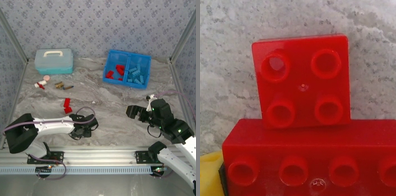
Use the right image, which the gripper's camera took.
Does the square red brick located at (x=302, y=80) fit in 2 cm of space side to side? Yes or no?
no
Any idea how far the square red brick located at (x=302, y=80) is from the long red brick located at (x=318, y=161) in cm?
Approximately 2.7 cm.
